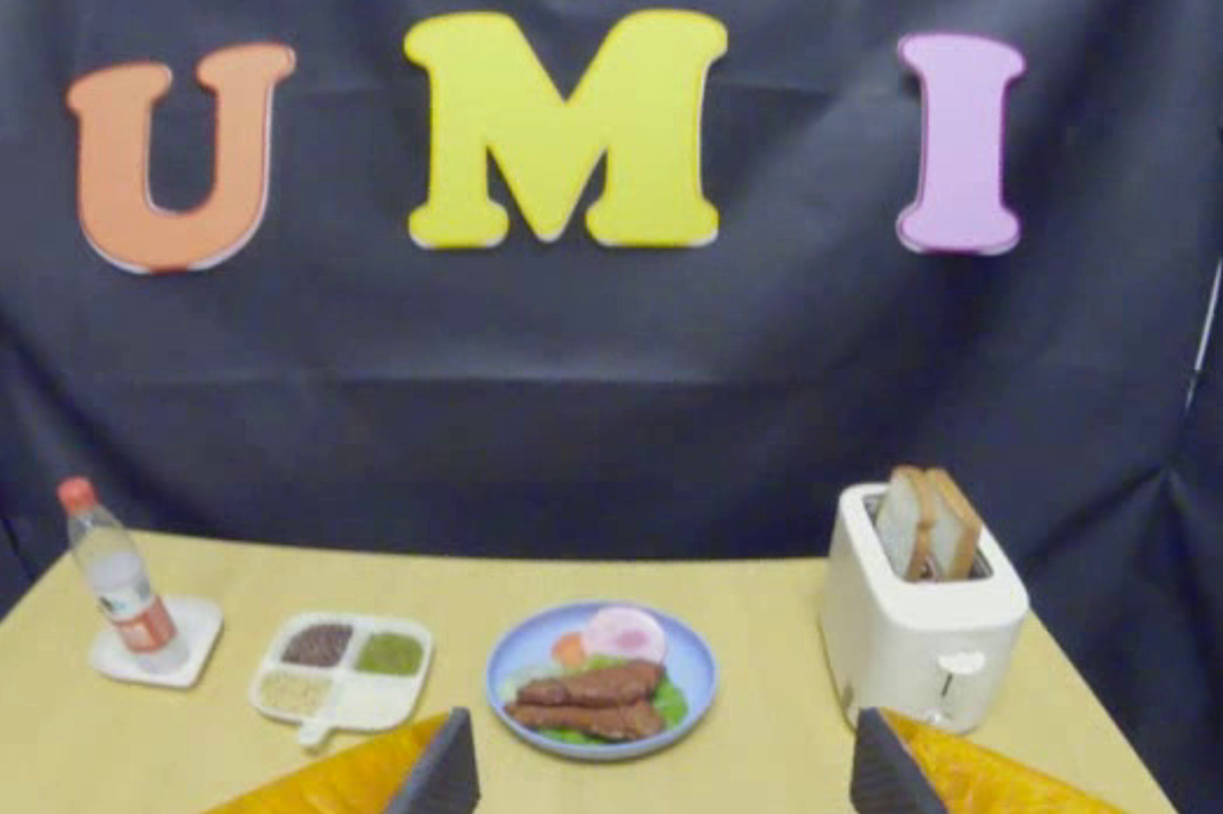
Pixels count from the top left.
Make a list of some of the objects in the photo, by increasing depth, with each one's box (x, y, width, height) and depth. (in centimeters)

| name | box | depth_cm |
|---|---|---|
| plastic bottle | [58, 477, 117, 183] | 49.6 |
| white toaster | [821, 484, 208, 248] | 50.2 |
| white divided dish | [250, 613, 183, 133] | 55.7 |
| bread slice | [924, 468, 58, 114] | 57.0 |
| grilled meat | [517, 662, 147, 44] | 58.8 |
| white coaster | [89, 596, 133, 94] | 60.9 |
| bread slice | [875, 465, 56, 115] | 61.0 |
| blue plate | [486, 601, 232, 162] | 64.8 |
| orange letter | [68, 44, 227, 230] | 71.6 |
| yellow letter | [405, 9, 322, 239] | 78.4 |
| purple letter | [898, 33, 126, 222] | 83.7 |

